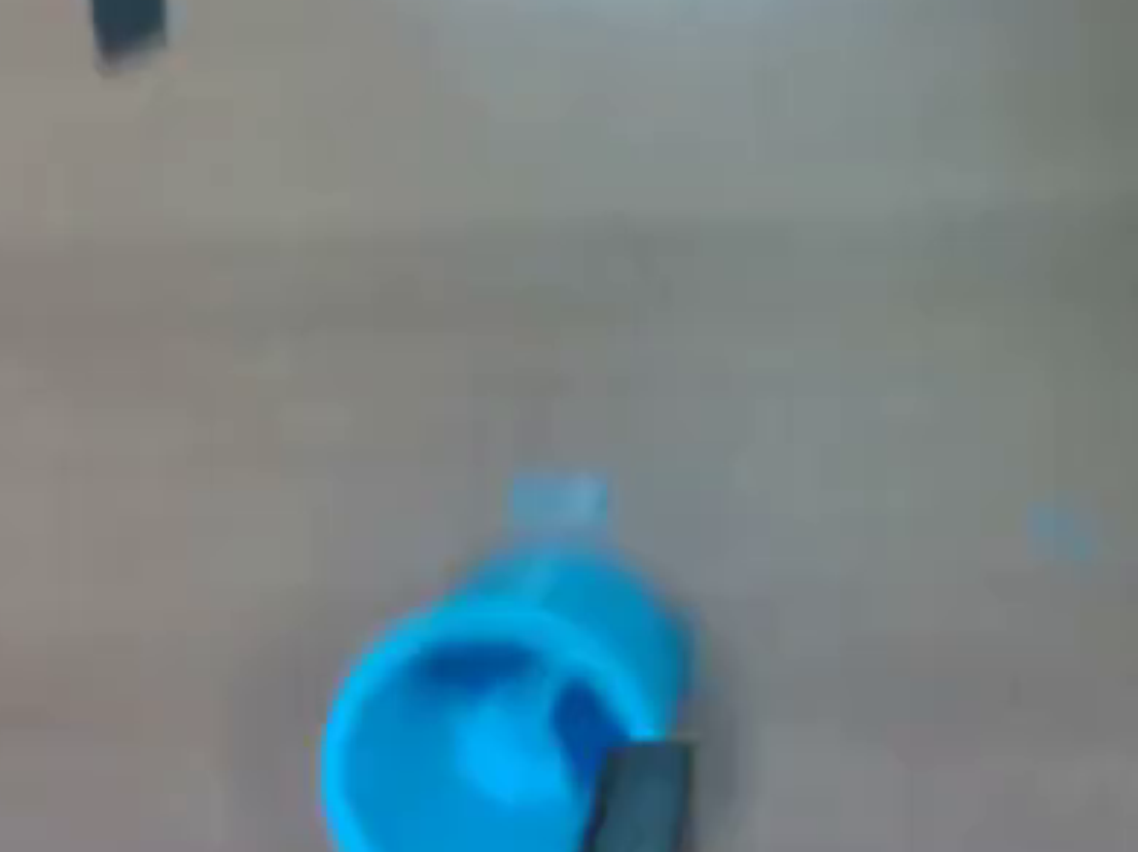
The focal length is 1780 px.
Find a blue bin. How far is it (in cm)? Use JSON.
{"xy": [474, 725], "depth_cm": 58.0}
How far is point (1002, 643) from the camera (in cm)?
56.9
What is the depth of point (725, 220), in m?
0.551
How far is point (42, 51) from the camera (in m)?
0.557
